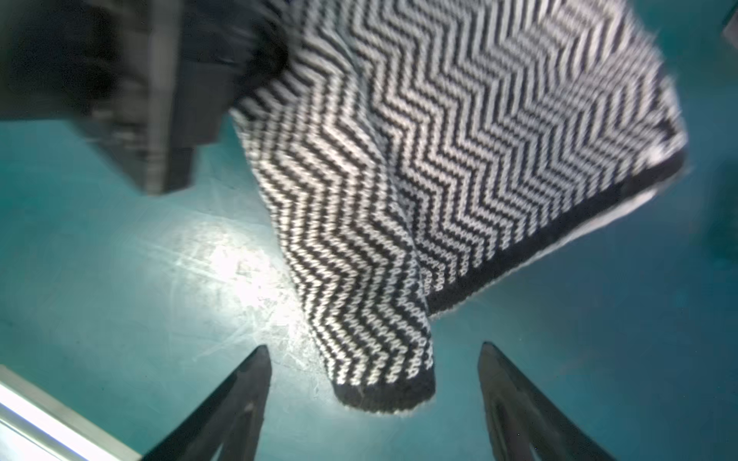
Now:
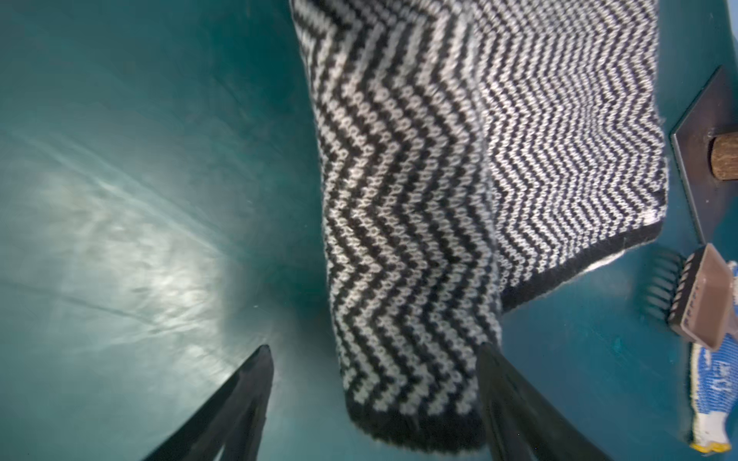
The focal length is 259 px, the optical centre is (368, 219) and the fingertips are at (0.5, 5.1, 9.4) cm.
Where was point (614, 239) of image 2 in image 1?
[608, 192]
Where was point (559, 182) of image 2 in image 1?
[512, 155]
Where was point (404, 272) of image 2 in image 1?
[339, 281]
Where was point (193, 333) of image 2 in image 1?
[244, 343]
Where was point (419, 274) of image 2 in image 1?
[352, 281]
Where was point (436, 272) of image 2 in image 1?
[366, 276]
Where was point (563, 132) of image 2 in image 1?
[505, 104]
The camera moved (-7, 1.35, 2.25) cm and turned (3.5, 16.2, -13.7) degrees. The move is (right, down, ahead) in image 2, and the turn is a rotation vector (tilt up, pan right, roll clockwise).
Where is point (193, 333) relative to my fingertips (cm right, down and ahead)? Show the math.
In image 1: (244, 343)
Lens distortion: small
Without the rotation = (244, 343) rotated by (-3.5, -16.2, 13.7) degrees = (92, 343)
Parallax in x = 92 − 193 = -101 px
Pixels from centre = 92 − 368 = -276 px
Depth = (focal length × move right − pixels from centre × move ahead) ÷ parallax = (259 × (-7) − (-276) × 2.25) ÷ (-101) = (-1813 − (-621)) ÷ (-101) = -1192 ÷ (-101) = 11.8 cm
Right of the camera ≈ -8.0 cm
Down from the camera ≈ 4.9 cm
Offset = (right, down, depth) − fingertips = (-8.0, 4.9, 11.8) − (0.5, 5.1, 9.4) = (-8.5, -0.2, 2.4) cm
Between the fingers? no
